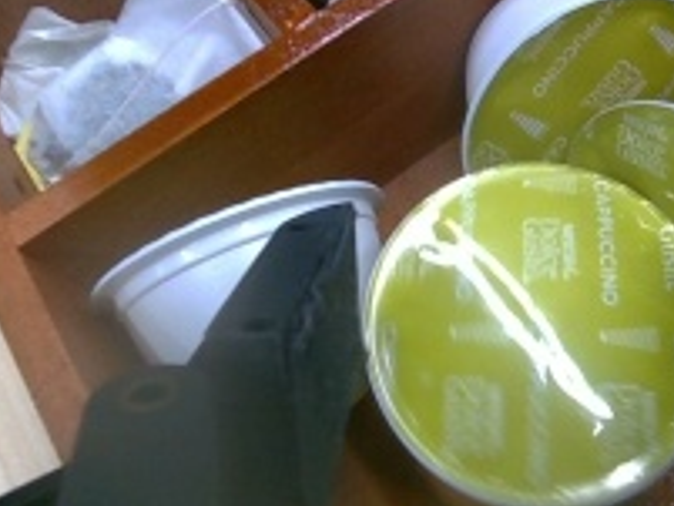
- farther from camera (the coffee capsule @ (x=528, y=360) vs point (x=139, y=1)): point (x=139, y=1)
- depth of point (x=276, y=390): 7.1 centimeters
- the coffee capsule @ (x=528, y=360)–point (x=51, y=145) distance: 10.7 centimeters
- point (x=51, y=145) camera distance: 15.2 centimeters
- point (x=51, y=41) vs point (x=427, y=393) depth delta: 7.5 centimeters
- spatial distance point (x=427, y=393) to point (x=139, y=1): 10.5 centimeters
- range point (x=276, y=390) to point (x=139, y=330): 5.7 centimeters
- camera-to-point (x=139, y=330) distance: 12.2 centimeters
